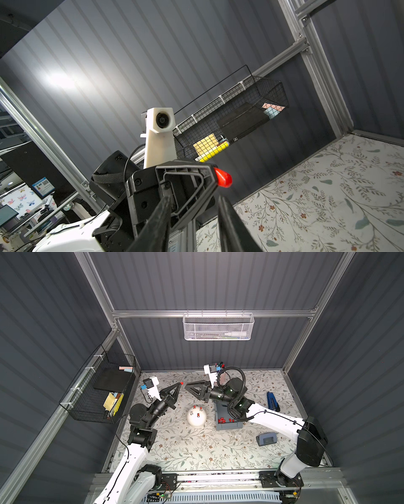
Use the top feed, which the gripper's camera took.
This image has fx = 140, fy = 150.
extra camera distance point (59, 53) compared to the sleeve at (223, 177)	39.7 centimeters
point (245, 67) camera range	52.9 centimeters
point (99, 242) range from camera	22.2 centimeters
distance from point (229, 67) to the sleeve at (223, 177)	49.1 centimeters
estimated depth of point (217, 92)	54.2 centimeters
depth of point (360, 232)	32.2 centimeters
point (217, 92) distance from point (360, 232)	50.1 centimeters
